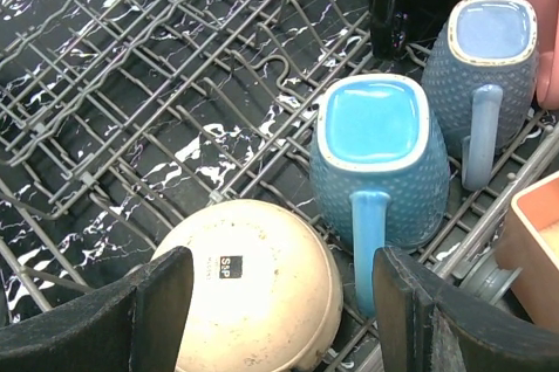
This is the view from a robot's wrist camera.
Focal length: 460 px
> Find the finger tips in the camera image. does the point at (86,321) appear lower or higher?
Lower.
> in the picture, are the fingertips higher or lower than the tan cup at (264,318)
Higher.
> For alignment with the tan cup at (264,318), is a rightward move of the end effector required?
No.
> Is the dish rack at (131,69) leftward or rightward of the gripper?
Left.
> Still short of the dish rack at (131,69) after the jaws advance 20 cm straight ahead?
Yes.
